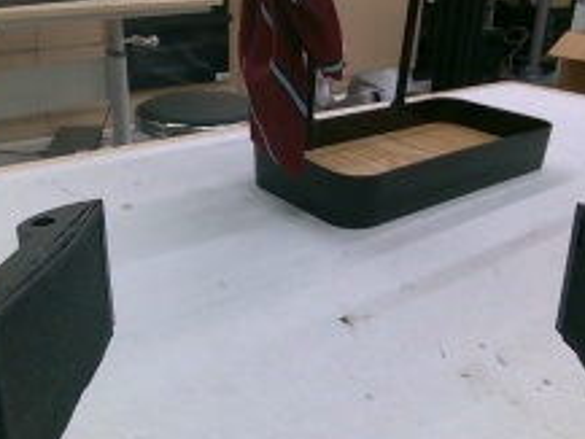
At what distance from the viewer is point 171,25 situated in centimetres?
282.6

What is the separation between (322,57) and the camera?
271mm

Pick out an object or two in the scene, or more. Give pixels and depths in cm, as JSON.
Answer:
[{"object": "black tray", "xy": [411, 173], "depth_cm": 31.7}]

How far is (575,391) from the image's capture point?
201 mm

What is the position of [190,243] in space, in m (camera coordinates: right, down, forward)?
(-0.051, 0.012, 0.290)

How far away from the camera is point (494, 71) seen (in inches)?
136.95

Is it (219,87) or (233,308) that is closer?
(233,308)

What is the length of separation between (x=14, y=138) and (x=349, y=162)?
241.3 centimetres

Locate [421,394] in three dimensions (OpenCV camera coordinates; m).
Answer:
(0.043, 0.058, 0.197)

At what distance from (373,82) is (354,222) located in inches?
93.45

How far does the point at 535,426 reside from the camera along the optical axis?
186 mm

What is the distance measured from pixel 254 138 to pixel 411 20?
0.164m

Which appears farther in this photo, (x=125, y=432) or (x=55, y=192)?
(x=55, y=192)

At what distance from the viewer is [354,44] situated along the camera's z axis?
3.311 meters

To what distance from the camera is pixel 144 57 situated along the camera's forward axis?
2.797m

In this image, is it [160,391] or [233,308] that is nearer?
[160,391]

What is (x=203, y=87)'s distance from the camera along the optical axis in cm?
303.0

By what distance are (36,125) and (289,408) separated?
2569mm
